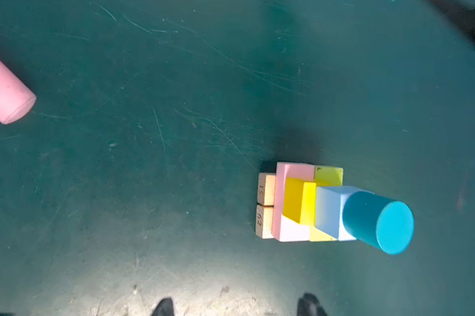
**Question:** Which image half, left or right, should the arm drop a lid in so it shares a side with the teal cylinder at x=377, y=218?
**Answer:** Right.

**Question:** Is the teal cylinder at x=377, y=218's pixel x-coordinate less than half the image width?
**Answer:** No.

